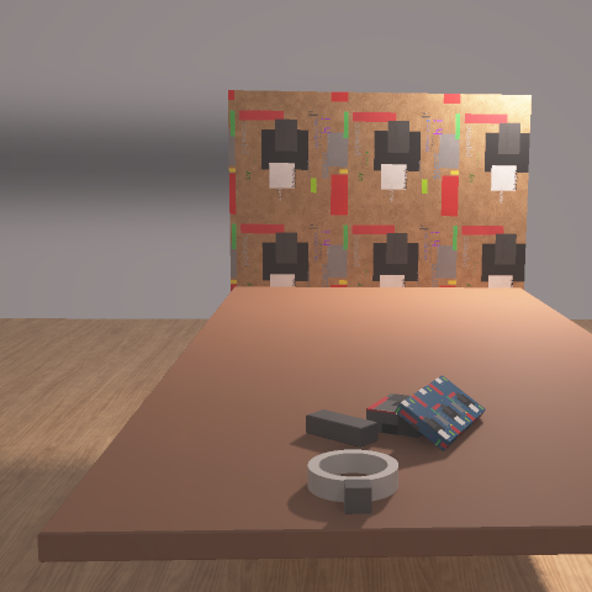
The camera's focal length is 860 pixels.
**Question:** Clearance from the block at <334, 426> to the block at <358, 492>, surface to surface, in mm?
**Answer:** 181 millimetres

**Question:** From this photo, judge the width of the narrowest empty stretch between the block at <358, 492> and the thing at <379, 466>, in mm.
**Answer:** 5 millimetres

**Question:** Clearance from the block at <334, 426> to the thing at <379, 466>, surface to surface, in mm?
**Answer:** 77 millimetres

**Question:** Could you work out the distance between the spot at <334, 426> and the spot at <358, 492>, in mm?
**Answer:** 235 millimetres

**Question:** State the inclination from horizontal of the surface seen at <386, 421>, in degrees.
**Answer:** 90°

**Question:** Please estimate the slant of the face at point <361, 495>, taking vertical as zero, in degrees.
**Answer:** 0°

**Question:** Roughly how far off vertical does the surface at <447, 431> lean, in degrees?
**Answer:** 57°

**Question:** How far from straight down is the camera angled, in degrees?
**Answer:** 81°

